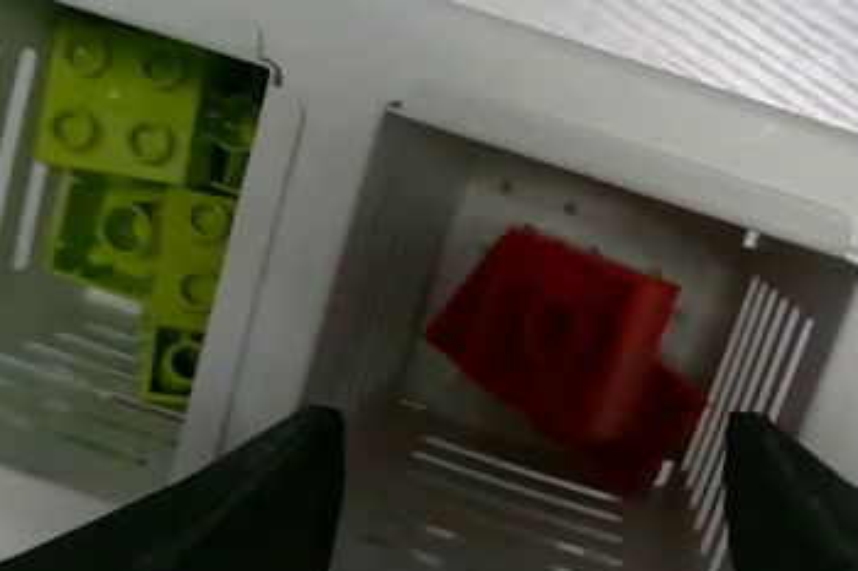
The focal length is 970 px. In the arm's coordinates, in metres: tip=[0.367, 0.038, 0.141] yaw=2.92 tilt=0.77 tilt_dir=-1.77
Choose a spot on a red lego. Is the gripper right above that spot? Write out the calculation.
Red lego: at (560, 351)
Where the gripper would land: (548, 367)
Error right in the image ≈ 0.002 m
Error up in the image ≈ 0.004 m
Image right, in the arm's axes = (cos(yaw), sin(yaw)) = (cos(2.92), sin(2.92)) = (-0.976, 0.220)
Image up, in the arm's axes = (-sin(yaw), cos(yaw)) = (-0.220, -0.976)
Move = error right · image right + error up · image up = 0.002 · (-0.976, 0.220) + 0.004 · (-0.220, -0.976) = (-0.003, -0.003) m
New position = tip + move = (0.367, 0.038) + (-0.003, -0.003) = (0.364, 0.035) m
Distance to move = √((-0.003)² + (-0.003)²) = 0.004 m
Lined up (within 0.02 m)? 0.004 < 0.02, so yes
